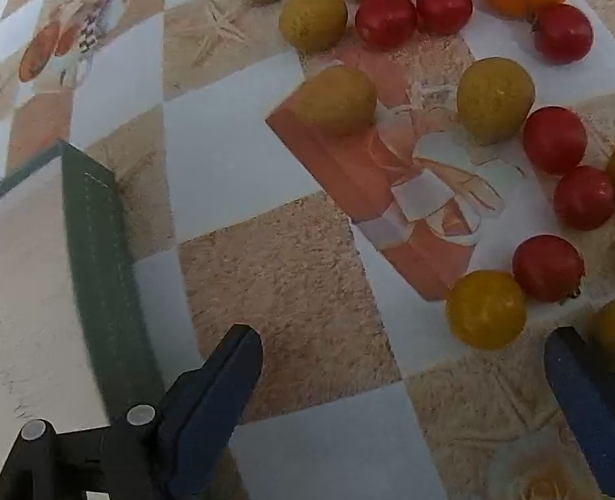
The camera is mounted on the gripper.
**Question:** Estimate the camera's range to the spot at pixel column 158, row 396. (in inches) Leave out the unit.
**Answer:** 5

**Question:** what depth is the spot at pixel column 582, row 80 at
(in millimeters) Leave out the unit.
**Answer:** 120

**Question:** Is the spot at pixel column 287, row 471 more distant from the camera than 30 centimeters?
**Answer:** no

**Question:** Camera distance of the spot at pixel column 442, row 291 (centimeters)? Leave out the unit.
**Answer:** 12

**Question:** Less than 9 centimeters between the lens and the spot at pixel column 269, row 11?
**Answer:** no

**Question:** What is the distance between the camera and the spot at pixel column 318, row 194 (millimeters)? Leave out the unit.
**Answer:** 139

